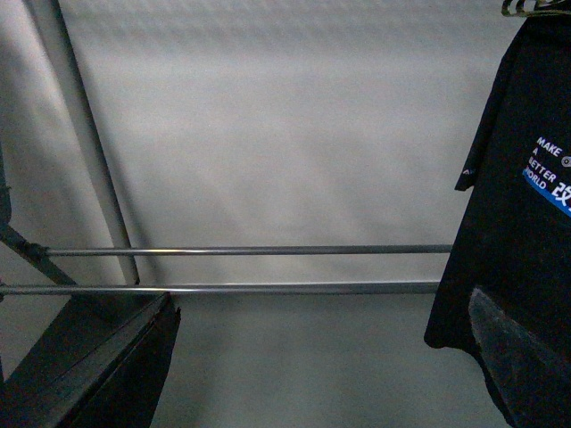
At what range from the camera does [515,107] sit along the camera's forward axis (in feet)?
1.99

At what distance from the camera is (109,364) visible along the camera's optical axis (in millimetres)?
70

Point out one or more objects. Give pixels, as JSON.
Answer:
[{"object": "wire hook", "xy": [509, 12]}]

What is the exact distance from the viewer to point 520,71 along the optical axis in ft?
1.94

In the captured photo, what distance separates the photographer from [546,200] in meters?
0.59

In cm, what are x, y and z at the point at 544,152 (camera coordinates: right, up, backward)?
(42.2, 10.8, -57.4)

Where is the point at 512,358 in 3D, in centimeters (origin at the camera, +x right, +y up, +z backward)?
(5.2, -3.2, -8.1)

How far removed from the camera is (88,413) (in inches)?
2.48

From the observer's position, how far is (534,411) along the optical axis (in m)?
0.07

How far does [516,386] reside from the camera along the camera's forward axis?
0.08 m

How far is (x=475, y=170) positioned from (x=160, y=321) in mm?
756

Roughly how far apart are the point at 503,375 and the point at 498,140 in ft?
2.19

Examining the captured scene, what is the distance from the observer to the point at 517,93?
1.978 feet
